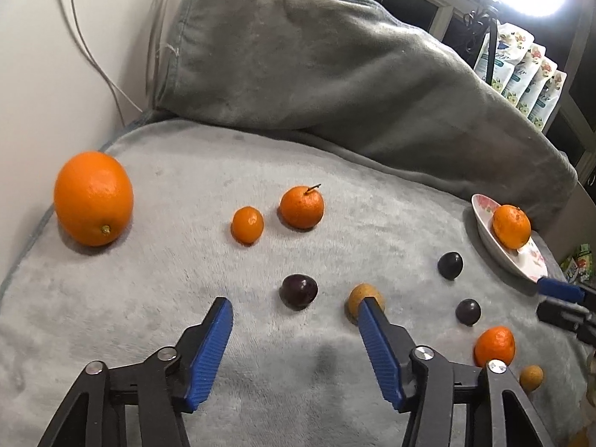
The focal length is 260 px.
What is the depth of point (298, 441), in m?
0.106
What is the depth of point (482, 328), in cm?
19.3
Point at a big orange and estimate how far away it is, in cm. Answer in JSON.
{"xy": [93, 198], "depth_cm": 12.9}
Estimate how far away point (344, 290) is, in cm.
19.0
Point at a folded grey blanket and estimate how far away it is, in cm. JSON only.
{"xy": [343, 69], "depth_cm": 26.2}
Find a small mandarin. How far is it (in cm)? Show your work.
Pixel: (247, 224)
Endpoints: (238, 242), (255, 208)
Size in the image = sqrt((255 - 238)^2 + (242 - 208)^2) = 38 px
Real size ≈ 2.8 cm
Distance = focal length * real size / size in the image = 260 * 2.8 / 38 = 19.2 cm
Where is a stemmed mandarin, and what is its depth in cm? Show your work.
Pixel: (301, 207)
Endpoints: (277, 209), (325, 207)
Size in the image = sqrt((325 - 277)^2 + (209 - 207)^2) = 48 px
Real size ≈ 4.0 cm
Distance = focal length * real size / size in the image = 260 * 4.0 / 48 = 21.7 cm
